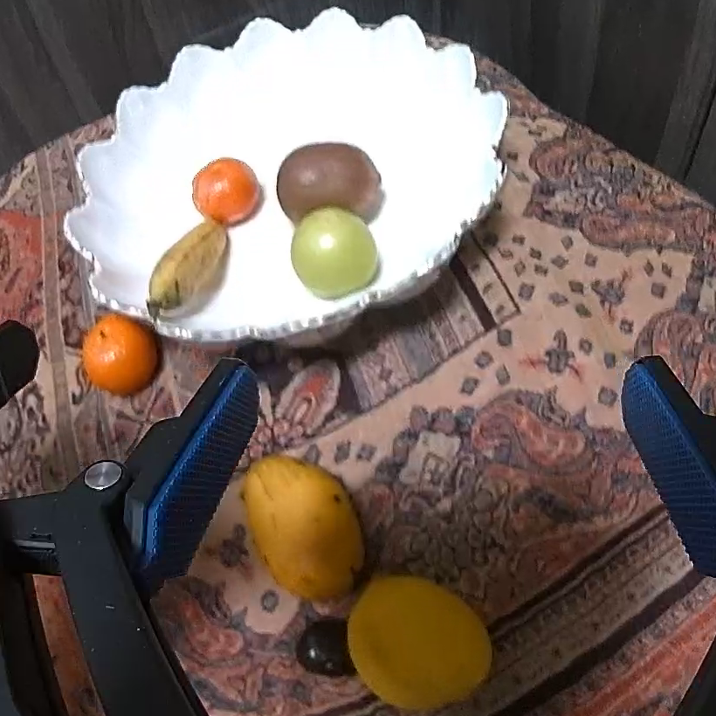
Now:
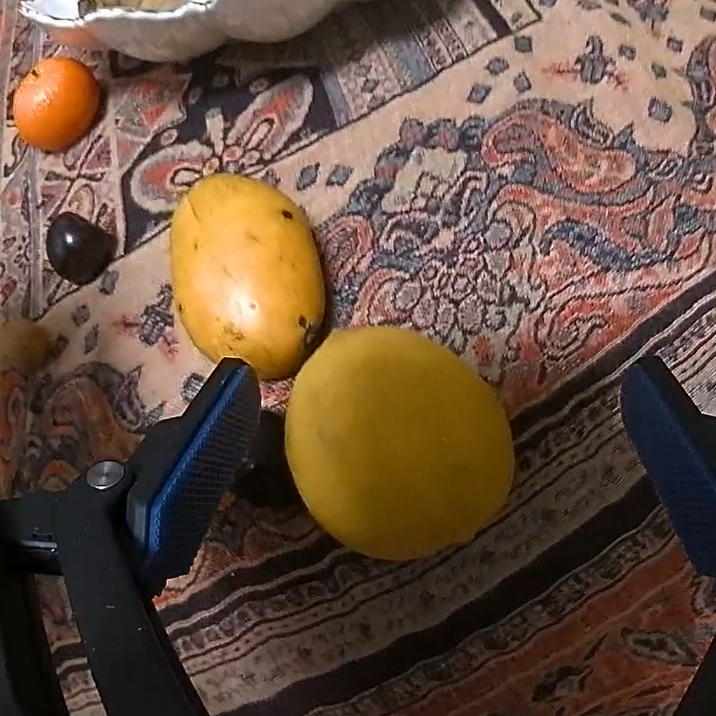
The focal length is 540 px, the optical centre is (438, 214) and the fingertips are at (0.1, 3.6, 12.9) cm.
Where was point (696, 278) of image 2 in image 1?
[624, 523]
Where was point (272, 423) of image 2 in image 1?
[334, 627]
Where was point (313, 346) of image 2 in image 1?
[358, 583]
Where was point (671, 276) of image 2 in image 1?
[605, 523]
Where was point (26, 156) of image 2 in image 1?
[93, 391]
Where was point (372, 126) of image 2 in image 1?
[389, 411]
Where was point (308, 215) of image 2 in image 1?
[346, 484]
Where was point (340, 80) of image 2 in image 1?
[361, 367]
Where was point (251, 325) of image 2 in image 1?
[314, 567]
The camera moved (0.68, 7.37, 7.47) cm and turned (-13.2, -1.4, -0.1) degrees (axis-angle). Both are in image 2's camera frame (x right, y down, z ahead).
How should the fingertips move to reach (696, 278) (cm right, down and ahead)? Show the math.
Same point in image 1: (624, 523)
Lens distortion: too large to triangulate
Estimated depth ≈ 16.8 cm
Right of the camera ≈ 8.8 cm
Down from the camera ≈ 2.2 cm
Offset = (right, down, depth) − fingertips = (8.8, 2.2, 16.8) − (0.1, 3.6, 12.9) = (8.7, -1.4, 3.9) cm
Would the fingertips close on that exact spot? no
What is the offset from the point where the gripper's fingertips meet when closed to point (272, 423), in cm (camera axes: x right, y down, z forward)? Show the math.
Same point in image 1: (334, 627)
Lens distortion: too large to triangulate
Estimated depth ≈ 14.2 cm
Right of the camera ≈ -4.8 cm
Down from the camera ≈ 6.0 cm
Offset = (right, down, depth) − fingertips = (-4.8, 6.0, 14.2) − (0.1, 3.6, 12.9) = (-4.9, 2.4, 1.3) cm
Would the fingertips close on that exact spot? no
